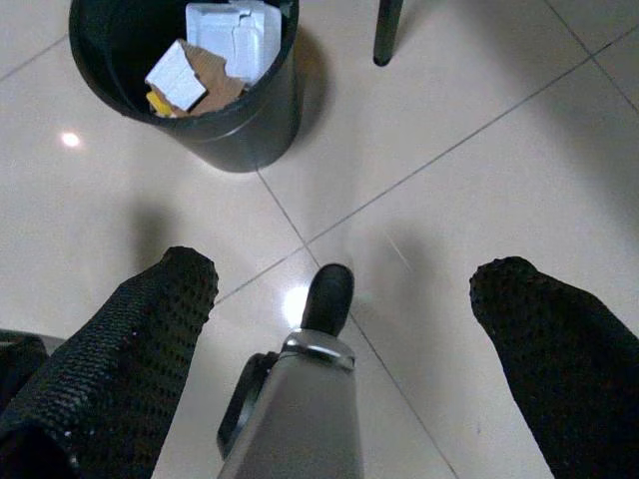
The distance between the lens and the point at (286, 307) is 65.2cm.
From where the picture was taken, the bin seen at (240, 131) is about 49.9cm away.
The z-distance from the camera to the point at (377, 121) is 66.2cm.
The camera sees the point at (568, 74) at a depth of 65.1cm.
